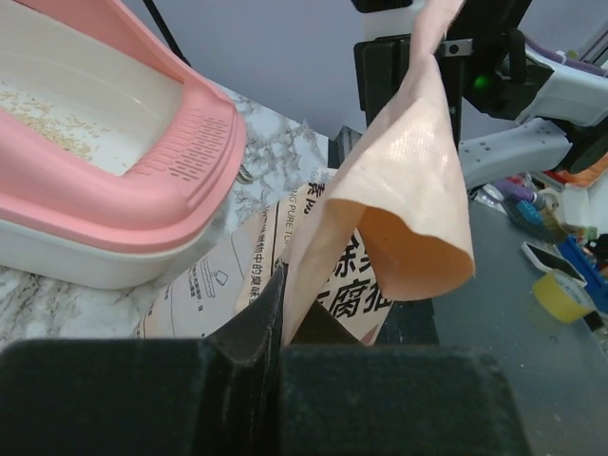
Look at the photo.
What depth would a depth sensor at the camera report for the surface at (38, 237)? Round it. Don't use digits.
twenty-three centimetres

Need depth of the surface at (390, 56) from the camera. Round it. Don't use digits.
twenty-five centimetres

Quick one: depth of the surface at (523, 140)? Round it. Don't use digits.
forty-eight centimetres

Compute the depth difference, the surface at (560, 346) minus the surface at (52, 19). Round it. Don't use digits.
nineteen centimetres

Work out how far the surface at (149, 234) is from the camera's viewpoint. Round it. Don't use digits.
twenty-five centimetres

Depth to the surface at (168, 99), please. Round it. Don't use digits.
forty-three centimetres

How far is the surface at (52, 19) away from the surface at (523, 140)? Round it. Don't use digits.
fifty-seven centimetres

